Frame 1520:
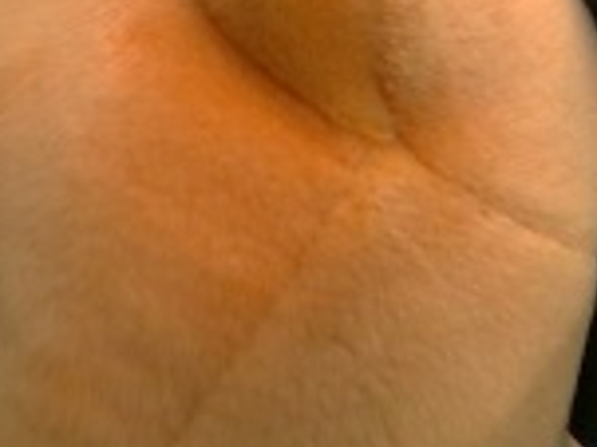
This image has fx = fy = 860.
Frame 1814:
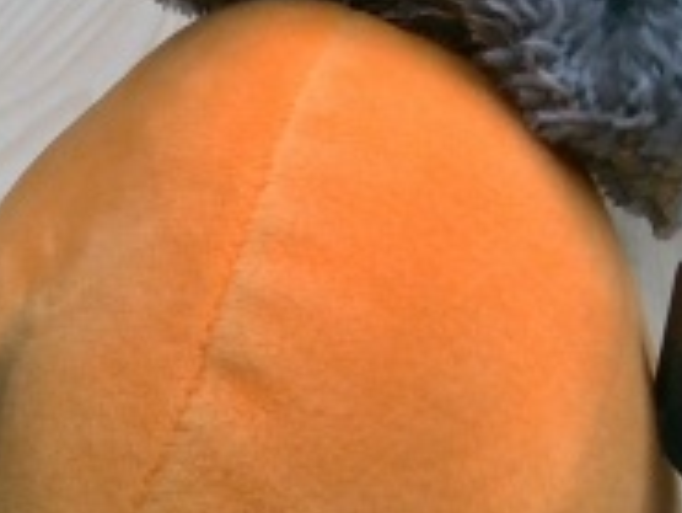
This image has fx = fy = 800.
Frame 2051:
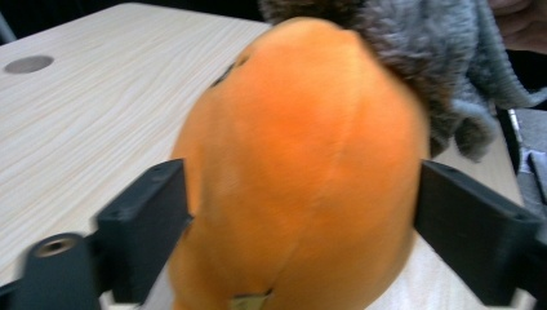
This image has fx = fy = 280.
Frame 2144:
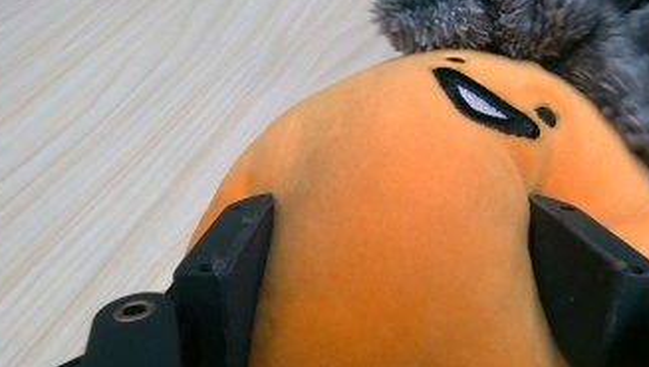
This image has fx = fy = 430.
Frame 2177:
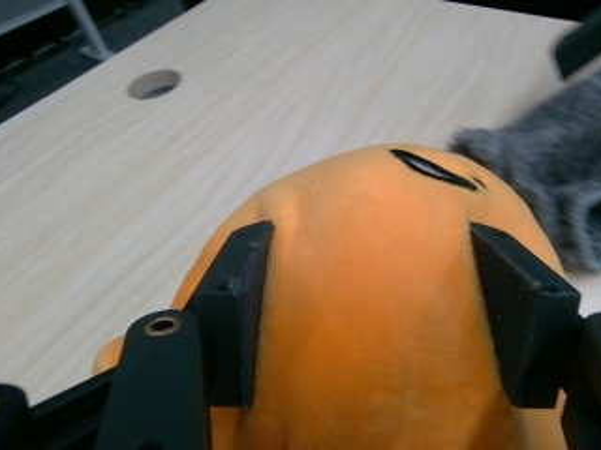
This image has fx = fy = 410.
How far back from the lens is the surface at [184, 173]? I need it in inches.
Roughly 11.8 inches from the viewpoint.
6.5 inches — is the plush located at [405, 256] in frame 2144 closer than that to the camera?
Yes.
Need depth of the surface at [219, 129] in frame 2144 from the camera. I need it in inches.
8.9 inches from the camera.
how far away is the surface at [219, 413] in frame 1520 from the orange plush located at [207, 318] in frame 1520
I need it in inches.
0.3 inches
